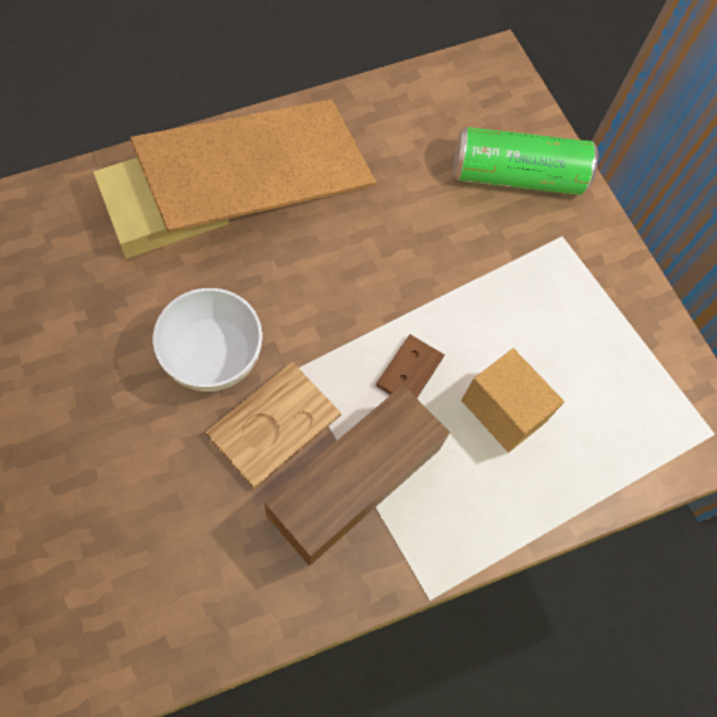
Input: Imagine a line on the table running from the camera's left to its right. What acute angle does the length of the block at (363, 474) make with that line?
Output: 43 degrees
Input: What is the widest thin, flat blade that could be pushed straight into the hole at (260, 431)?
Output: 3 cm
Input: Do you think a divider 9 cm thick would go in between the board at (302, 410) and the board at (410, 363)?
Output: no
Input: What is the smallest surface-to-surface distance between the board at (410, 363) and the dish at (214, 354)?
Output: 11 cm
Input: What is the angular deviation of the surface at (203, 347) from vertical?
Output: 90 degrees
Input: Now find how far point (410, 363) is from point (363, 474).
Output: 13 cm
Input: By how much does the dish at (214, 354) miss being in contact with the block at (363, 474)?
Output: 10 cm
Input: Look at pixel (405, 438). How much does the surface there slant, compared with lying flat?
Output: 0 degrees
